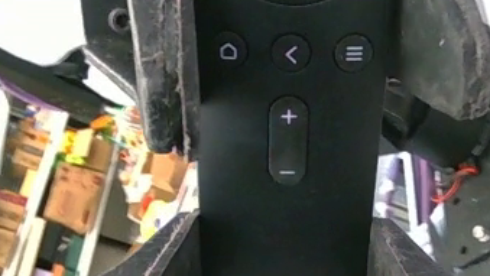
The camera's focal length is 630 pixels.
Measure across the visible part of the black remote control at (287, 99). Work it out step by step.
Physical size ≈ 3.6 cm
Edges: (201, 99), (382, 99)
Size in pixels = 382 − 201 = 181 px
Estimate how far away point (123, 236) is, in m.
4.06
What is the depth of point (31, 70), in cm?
47.0
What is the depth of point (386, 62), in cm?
12.2
